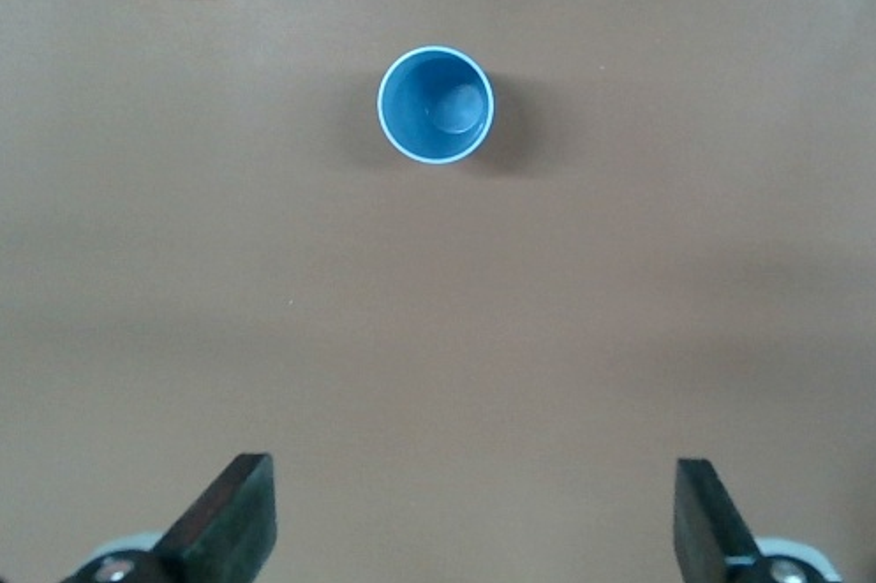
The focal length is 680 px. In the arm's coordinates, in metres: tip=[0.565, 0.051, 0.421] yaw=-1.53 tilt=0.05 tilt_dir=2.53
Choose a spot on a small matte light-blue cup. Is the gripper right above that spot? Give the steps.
Small matte light-blue cup: at (438, 95)
Where the gripper would land: (523, 218)
Error right in the picture ≈ -0.070 m
Error up in the picture ≈ 0.104 m
Picture right, in the arm's axes = (cos(yaw), sin(yaw)) = (cos(-1.53), sin(-1.53)) = (0.041, -0.999)
Picture up, in the arm's axes = (-sin(yaw), cos(yaw)) = (0.999, 0.041)
Move = error right * picture right + error up * picture up = -0.070 * (0.041, -0.999) + 0.104 * (0.999, 0.041) = (0.101, 0.074) m
New position = tip + move = (0.565, 0.051) + (0.101, 0.074) = (0.666, 0.125) m
Distance to move = sqrt(0.101^2 + 0.074^2) = 0.125 m
Lined up (within 0.02 m)? 0.125 >= 0.02, so no
